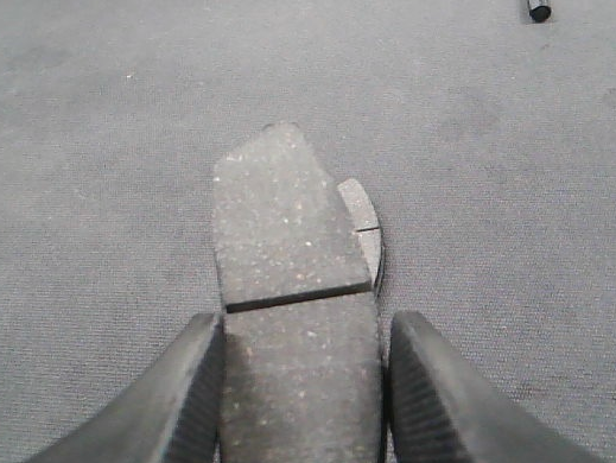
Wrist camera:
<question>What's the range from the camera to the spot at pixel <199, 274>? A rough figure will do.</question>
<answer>39 cm</answer>
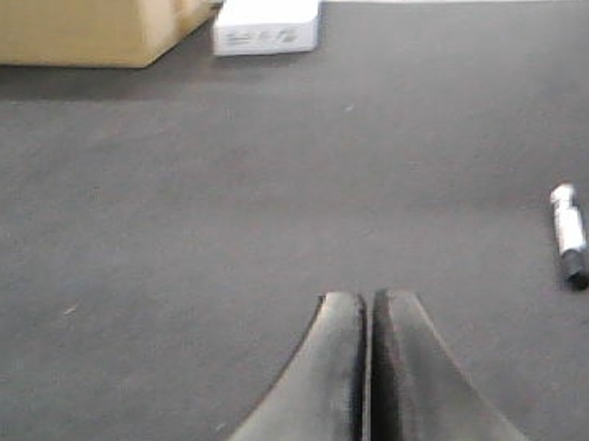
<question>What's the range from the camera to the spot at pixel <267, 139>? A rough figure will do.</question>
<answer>89 cm</answer>
